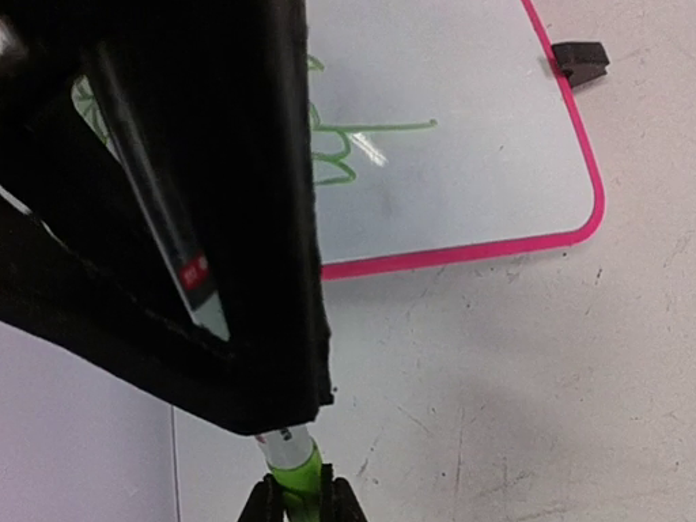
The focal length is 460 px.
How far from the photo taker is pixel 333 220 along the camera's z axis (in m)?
0.174

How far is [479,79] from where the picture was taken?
0.198m

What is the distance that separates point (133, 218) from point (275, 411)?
37 mm

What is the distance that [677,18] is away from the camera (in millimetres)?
178

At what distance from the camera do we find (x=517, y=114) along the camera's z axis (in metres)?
0.196

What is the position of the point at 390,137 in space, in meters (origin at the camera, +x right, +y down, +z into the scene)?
(0.018, -0.050, 0.184)

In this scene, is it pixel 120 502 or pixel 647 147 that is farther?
pixel 120 502

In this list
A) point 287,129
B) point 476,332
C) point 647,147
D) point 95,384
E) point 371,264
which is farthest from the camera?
point 95,384

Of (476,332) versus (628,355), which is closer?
(628,355)

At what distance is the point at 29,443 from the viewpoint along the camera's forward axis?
494 mm

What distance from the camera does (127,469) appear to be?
598 mm

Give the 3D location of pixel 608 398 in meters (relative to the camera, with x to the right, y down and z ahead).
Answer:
(0.139, 0.072, 0.212)

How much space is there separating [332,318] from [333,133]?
204 mm

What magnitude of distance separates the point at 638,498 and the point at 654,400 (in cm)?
5.5

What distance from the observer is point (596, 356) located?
0.716 feet

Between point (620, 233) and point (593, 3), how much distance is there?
0.430ft

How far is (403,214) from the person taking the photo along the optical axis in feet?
0.585

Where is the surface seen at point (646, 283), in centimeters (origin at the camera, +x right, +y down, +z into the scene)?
(15.1, 1.1, 20.1)

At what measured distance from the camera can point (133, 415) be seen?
23.91 inches

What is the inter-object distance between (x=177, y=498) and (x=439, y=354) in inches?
21.31

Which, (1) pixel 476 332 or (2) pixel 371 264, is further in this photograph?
(1) pixel 476 332

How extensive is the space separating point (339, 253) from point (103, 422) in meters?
0.579

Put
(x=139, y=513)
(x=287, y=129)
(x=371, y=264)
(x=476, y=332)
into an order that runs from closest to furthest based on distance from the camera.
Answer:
1. (x=287, y=129)
2. (x=371, y=264)
3. (x=476, y=332)
4. (x=139, y=513)
